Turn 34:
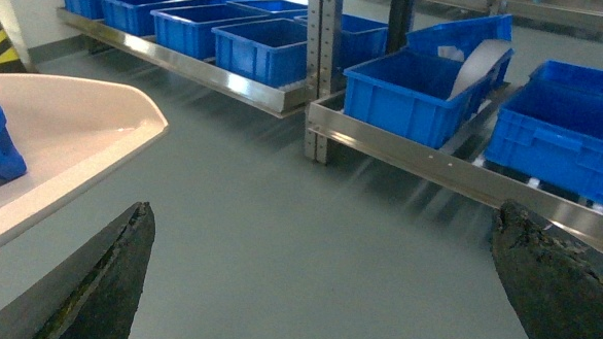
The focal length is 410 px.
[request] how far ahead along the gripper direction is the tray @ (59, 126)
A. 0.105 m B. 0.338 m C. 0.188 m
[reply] C.
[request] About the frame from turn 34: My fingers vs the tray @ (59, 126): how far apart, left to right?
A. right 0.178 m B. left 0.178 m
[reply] B.
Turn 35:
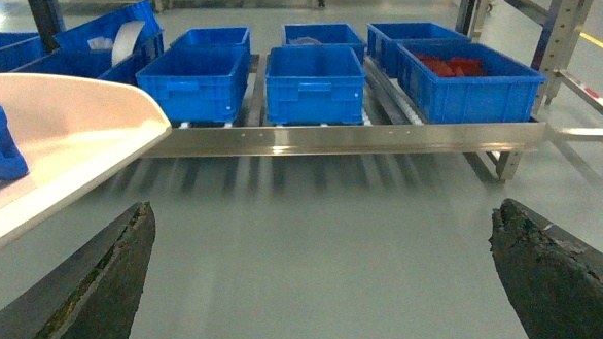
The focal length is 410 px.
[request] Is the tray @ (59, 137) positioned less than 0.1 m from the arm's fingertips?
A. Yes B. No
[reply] B.
